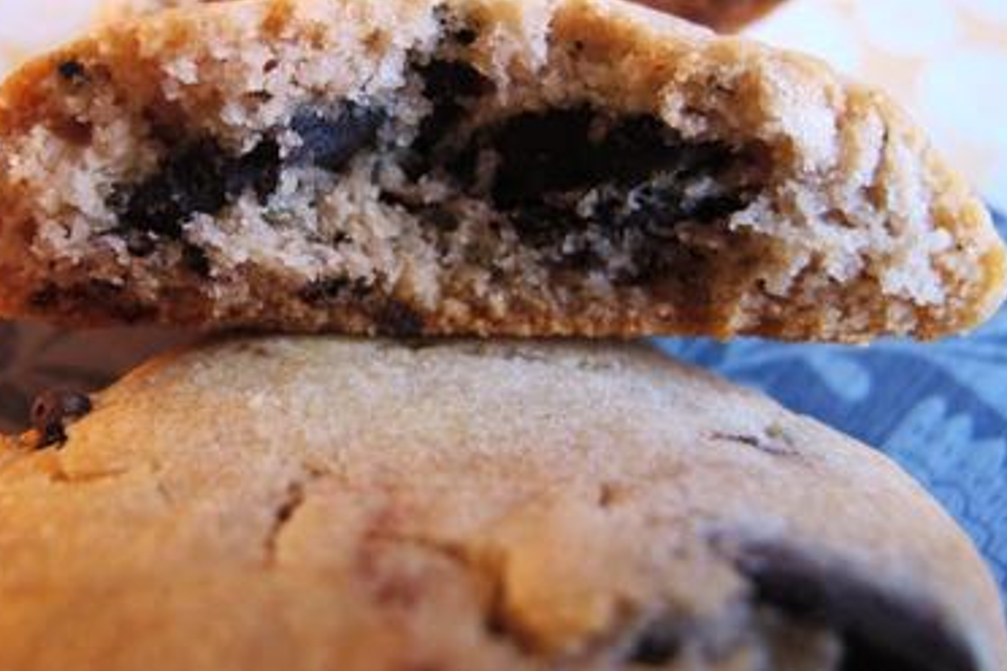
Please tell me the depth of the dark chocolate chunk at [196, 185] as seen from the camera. ~13.0 cm
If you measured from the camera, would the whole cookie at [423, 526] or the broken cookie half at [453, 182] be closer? the whole cookie
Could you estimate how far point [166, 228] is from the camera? ~13.1 cm
